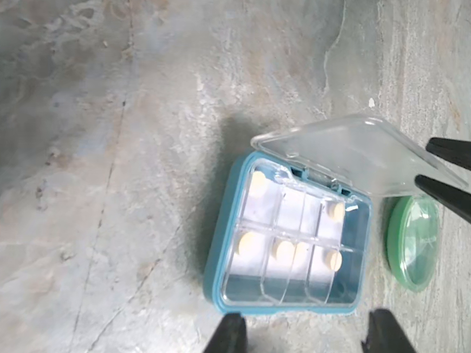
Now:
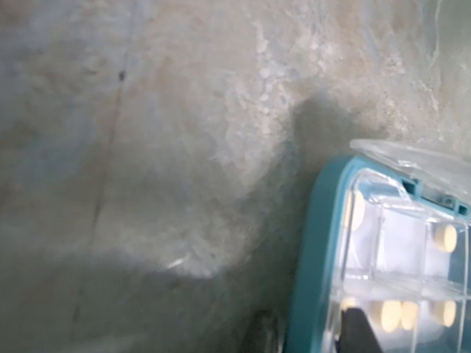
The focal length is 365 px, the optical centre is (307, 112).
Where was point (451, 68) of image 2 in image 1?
[340, 98]
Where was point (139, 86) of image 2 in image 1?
[132, 109]
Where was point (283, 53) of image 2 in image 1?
[213, 90]
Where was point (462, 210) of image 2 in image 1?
[344, 192]
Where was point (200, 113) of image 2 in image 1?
[164, 123]
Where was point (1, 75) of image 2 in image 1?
[70, 103]
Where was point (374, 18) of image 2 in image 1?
[275, 68]
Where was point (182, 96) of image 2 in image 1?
[154, 114]
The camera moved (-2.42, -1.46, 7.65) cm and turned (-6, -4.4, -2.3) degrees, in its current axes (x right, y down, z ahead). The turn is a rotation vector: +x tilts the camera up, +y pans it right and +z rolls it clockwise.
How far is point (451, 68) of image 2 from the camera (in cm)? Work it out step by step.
Match in image 1: (340, 98)
Lens distortion: small
Without the rotation = (340, 98) rotated by (6, 4.4, 2.3) degrees = (370, 61)
Parallax in x = 370 - 451 = -81 px
Pixels from centre = 370 - 307 = 63 px
Depth = (focal length * move right - pixels from centre * move ahead) / parallax = (365 * (-2.42) - 63 * 7.65) / (-81) = (-883.3 - 481.95) / (-81) = -1365.25 / (-81) = 16.9 cm
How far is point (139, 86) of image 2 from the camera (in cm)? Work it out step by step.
Match in image 1: (132, 109)
Lens distortion: small
Without the rotation = (132, 109) rotated by (6, 4.4, 2.3) degrees = (165, 65)
Parallax in x = 165 - 139 = 26 px
Pixels from centre = 165 - 307 = -142 px
Depth = (focal length * move right - pixels from centre * move ahead) / parallax = (365 * (-2.42) - (-142) * 7.65) / 26 = (-883.3 - (-1086.3)) / 26 = 203 / 26 = 7.8 cm
